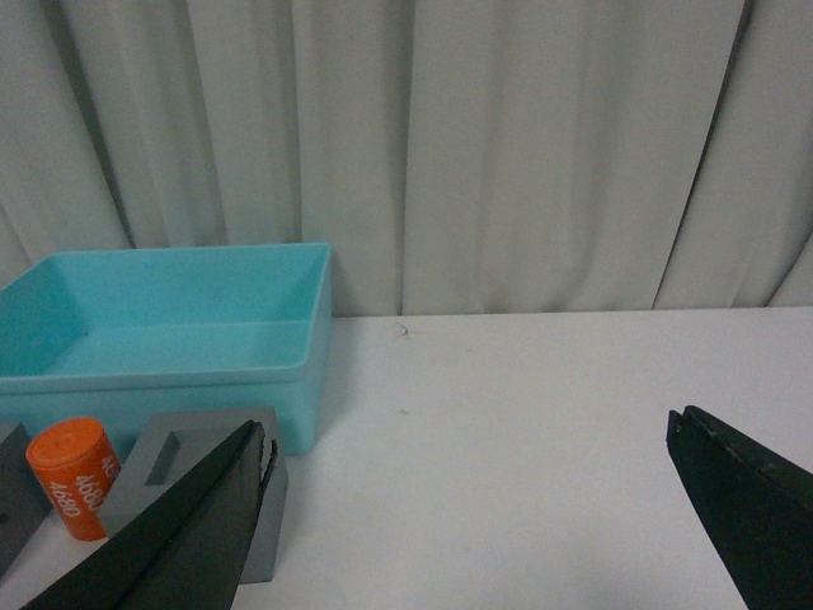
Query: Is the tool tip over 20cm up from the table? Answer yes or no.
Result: Yes
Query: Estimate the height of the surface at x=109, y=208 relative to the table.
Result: It's 14.2cm up.
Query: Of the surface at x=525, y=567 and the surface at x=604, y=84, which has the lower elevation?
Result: It's the surface at x=525, y=567.
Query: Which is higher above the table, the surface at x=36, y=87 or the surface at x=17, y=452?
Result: The surface at x=36, y=87 is higher.
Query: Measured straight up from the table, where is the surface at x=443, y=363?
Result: It's 0.0cm up.
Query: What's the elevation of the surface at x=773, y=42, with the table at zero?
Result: Its height is 30.5cm.
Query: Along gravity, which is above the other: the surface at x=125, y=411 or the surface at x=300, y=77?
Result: It's the surface at x=300, y=77.
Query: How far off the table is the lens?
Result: The camera is at 33.6cm.
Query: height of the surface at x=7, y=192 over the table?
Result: Its height is 16.6cm.
